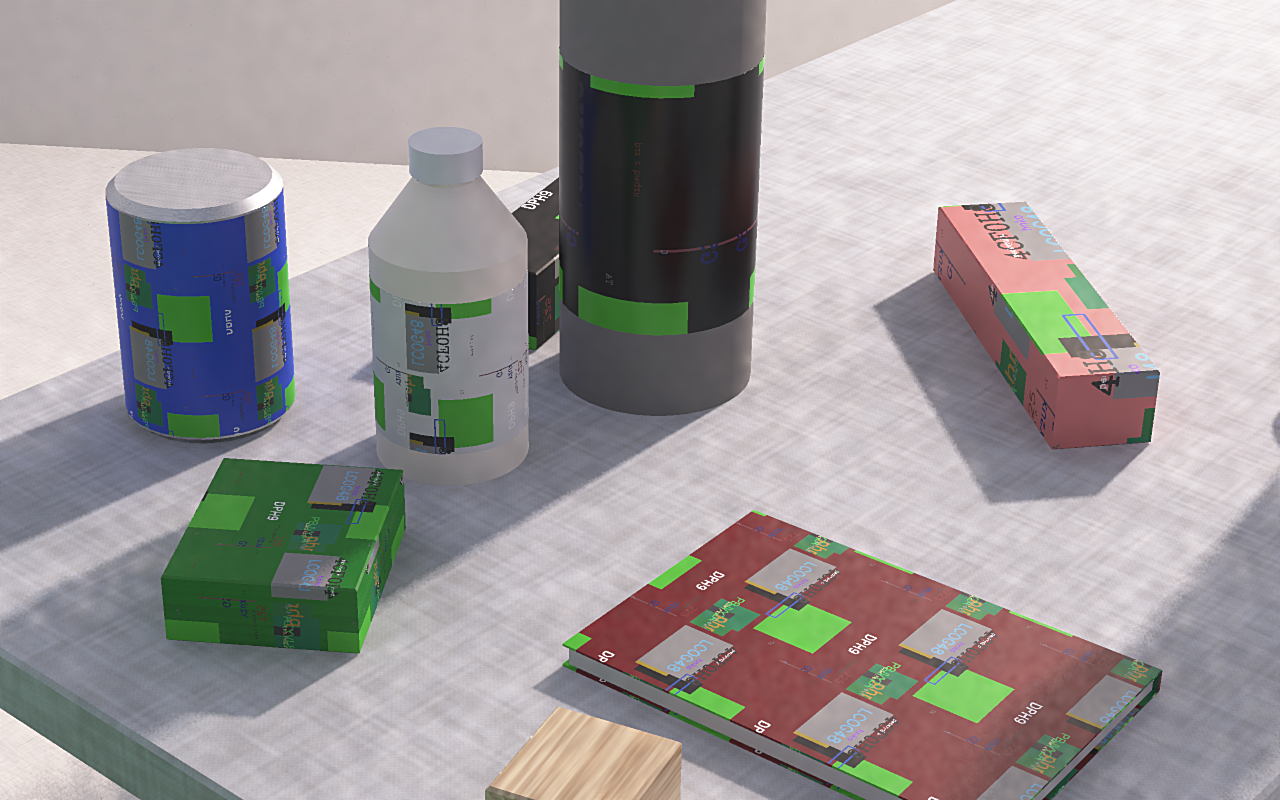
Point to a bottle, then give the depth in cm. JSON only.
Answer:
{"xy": [449, 320], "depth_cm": 96.3}

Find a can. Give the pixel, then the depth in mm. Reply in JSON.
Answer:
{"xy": [202, 293], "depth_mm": 990}

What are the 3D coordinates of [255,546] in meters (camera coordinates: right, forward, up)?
(-0.145, 0.900, -0.055)

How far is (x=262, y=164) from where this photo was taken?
1019 millimetres

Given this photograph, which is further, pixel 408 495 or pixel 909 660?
pixel 408 495

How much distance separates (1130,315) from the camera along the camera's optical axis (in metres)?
1.15

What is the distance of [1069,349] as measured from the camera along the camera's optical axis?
104.1cm

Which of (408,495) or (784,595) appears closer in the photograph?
(784,595)

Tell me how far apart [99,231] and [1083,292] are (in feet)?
7.35

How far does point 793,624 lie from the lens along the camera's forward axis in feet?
2.93

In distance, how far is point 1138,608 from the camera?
0.93 meters

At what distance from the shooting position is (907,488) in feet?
3.29

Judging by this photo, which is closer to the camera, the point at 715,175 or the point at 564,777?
the point at 564,777

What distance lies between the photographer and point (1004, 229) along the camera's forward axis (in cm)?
115.3

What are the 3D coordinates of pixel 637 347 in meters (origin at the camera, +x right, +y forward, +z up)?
(-0.001, 1.041, 0.023)

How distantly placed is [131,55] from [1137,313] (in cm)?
239.2

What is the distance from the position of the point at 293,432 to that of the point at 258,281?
7.4cm

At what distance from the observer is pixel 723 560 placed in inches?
36.69

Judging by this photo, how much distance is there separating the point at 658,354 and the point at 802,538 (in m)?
0.13
